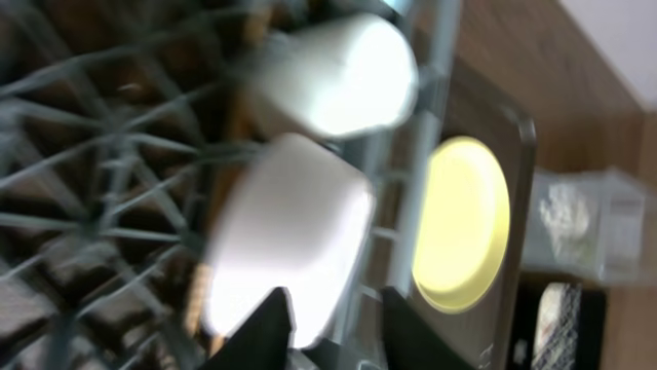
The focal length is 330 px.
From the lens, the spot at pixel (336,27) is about 0.18 m away.
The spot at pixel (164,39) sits 0.20 m from the camera.
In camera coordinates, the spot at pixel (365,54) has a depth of 0.17 m.
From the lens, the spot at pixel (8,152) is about 0.16 m away.
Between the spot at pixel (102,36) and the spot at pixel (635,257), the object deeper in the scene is the spot at pixel (635,257).
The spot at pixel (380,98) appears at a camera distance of 0.18 m.
